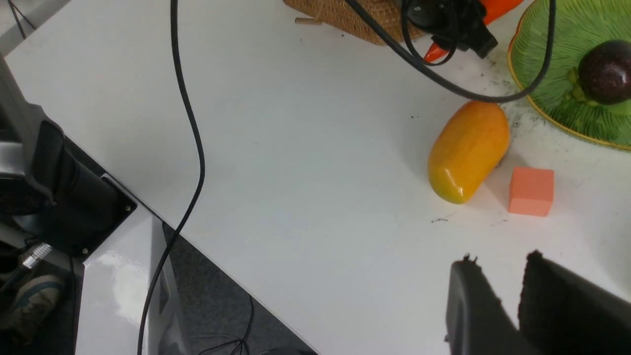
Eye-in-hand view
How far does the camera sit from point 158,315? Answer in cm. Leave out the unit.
57.3
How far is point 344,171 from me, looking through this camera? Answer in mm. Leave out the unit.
525
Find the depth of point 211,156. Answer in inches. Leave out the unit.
23.1
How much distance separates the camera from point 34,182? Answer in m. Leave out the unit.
0.431
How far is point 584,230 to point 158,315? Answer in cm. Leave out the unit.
49.8
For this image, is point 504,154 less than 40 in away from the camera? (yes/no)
yes
